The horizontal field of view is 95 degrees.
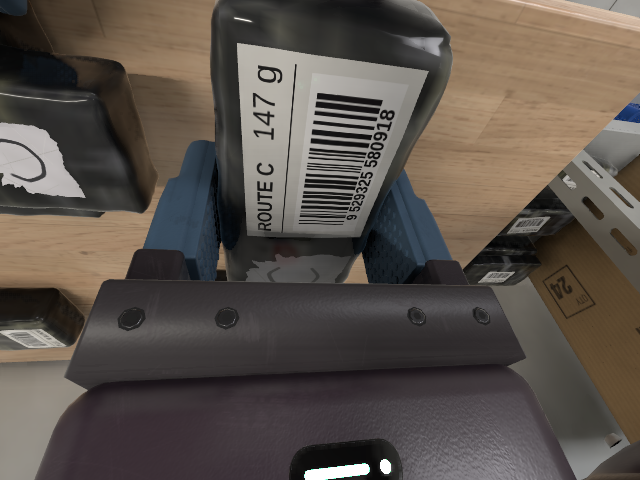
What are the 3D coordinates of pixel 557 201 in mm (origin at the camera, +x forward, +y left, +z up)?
(533, -431, 70)

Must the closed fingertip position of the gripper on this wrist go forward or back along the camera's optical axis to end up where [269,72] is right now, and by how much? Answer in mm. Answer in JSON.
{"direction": "back", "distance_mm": 65}

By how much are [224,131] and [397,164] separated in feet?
0.164

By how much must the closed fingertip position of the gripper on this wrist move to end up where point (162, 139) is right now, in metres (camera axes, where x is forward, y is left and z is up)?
(0.091, 0.108, 0.052)

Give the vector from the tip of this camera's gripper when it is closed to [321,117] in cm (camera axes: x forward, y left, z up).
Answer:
(-5.6, -1.0, 0.7)

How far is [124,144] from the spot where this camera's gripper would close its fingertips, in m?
0.089

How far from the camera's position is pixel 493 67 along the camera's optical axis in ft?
0.660

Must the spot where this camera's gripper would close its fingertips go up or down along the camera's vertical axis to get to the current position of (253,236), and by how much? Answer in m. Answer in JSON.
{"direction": "down", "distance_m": 0.022}

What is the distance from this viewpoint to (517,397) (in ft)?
0.202

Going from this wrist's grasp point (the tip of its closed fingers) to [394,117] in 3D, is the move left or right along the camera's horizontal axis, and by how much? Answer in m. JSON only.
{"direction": "right", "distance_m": 0.029}

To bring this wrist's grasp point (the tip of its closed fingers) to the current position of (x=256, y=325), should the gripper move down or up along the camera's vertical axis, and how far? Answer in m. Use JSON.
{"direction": "down", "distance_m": 0.041}

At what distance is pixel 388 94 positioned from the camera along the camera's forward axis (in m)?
0.070

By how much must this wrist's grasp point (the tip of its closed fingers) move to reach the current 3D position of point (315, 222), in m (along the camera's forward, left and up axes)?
(-0.026, -0.008, -0.017)

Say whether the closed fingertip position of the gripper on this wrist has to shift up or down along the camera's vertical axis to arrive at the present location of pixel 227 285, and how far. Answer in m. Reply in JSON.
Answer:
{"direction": "down", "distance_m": 0.033}

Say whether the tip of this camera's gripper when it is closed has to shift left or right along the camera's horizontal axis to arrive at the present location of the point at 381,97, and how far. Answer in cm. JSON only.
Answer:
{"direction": "right", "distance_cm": 2.4}

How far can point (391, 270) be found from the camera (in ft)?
0.346

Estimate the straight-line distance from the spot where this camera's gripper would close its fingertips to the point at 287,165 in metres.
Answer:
0.046

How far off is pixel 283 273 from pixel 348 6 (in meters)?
0.093

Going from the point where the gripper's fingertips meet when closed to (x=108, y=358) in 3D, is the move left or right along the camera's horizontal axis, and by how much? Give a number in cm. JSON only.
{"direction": "left", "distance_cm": 2.8}
